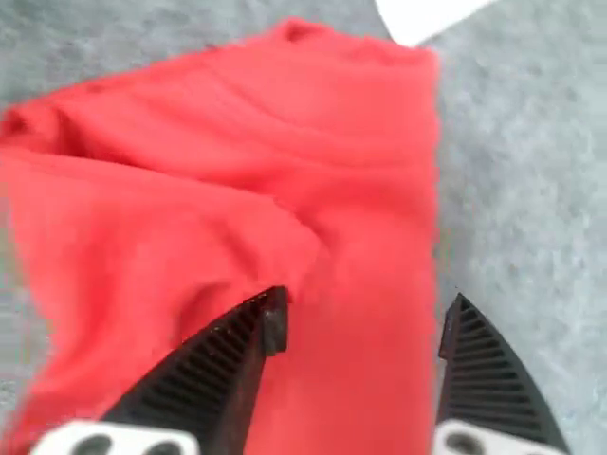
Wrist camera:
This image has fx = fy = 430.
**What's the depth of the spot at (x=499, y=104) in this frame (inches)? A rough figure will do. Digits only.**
6

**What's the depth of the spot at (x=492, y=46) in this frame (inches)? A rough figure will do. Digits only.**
5

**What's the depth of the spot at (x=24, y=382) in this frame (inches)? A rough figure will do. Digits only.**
6

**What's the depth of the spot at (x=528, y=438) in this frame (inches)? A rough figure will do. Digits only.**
3

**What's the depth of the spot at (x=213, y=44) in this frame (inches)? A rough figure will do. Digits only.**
5

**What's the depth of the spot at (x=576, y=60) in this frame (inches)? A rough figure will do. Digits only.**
6

